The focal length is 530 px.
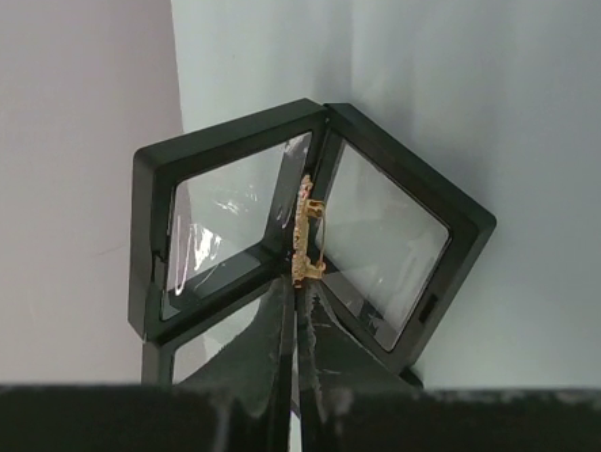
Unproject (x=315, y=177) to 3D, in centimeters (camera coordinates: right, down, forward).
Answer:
(0.5, -1.8, 19.2)

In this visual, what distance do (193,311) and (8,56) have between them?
6.77 inches

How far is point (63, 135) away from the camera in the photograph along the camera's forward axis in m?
0.283

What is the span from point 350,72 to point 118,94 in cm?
16.6

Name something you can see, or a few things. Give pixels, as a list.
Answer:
- open black display box (314, 219)

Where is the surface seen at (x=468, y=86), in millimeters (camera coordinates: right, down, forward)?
(46, -38, 143)

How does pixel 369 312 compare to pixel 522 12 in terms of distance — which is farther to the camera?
pixel 369 312

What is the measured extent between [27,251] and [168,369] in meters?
0.155

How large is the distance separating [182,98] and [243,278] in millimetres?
124

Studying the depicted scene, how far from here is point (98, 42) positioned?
0.280m

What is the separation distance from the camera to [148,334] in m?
0.170

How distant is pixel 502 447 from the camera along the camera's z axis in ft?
0.105

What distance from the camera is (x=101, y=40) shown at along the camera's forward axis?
0.280 m

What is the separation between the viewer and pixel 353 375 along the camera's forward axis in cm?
8.0

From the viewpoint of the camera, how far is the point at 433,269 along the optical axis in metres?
0.156

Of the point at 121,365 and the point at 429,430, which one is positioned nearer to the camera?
the point at 429,430

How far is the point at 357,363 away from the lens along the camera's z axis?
3.37 inches

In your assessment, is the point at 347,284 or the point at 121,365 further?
the point at 121,365
